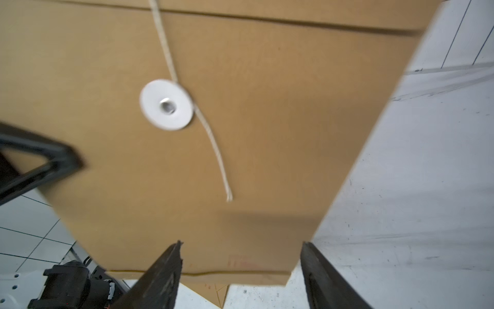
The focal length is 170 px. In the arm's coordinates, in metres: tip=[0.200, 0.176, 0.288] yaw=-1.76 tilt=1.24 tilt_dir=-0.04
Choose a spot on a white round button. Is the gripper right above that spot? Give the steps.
White round button: pixel (167, 107)
Spot straight below the gripper: (306, 302)
Offset right in the image: about -0.015 m
Offset up in the image: about 0.050 m
Image right, in the arm's axes = (cos(yaw), sin(yaw)) = (cos(-1.76), sin(-1.76)) = (-0.188, -0.982)
Image up, in the arm's axes = (-sin(yaw), cos(yaw)) = (0.982, -0.188)
Move = offset right * image right + offset up * image up = -0.015 * (-0.188, -0.982) + 0.050 * (0.982, -0.188) = (0.052, 0.005) m
Target = tip + move = (0.200, 0.176) + (0.052, 0.005) = (0.252, 0.181) m
Length of the move = sqrt(0.052^2 + 0.005^2) = 0.052 m
Lined up (within 0.02 m)? 0.052 >= 0.02, so no
